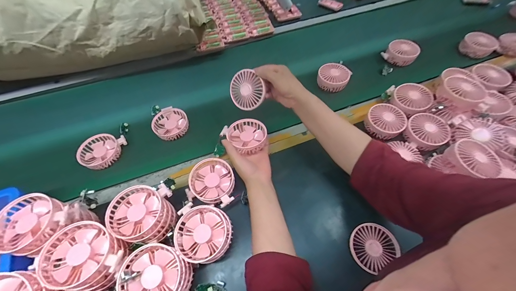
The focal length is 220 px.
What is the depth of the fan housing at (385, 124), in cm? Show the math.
Edge pixels: (363, 121), (407, 121)
Real size ≈ 10.9 cm
Size in the image = 407 - 363 = 44 px
Distance from the camera = focal length * real size / size in the image = 220 * 10.9 / 44 = 54.5 cm
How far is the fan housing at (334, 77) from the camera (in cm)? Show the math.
Edge pixels: (317, 74), (352, 74)
Real size ≈ 10.2 cm
Size in the image = 352 - 317 = 35 px
Distance from the camera = focal length * real size / size in the image = 220 * 10.2 / 35 = 64.1 cm
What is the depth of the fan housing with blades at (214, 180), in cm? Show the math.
Edge pixels: (188, 180), (234, 180)
Real size ≈ 9.9 cm
Size in the image = 234 - 188 = 46 px
Distance from the camera = focal length * real size / size in the image = 220 * 9.9 / 46 = 47.3 cm
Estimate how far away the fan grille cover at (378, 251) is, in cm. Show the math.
Edge pixels: (357, 226), (387, 264)
Real size ≈ 9.4 cm
Size in the image = sqrt((387 - 357)^2 + (264 - 226)^2) = 48 px
Distance from the camera = focal length * real size / size in the image = 220 * 9.4 / 48 = 43.1 cm
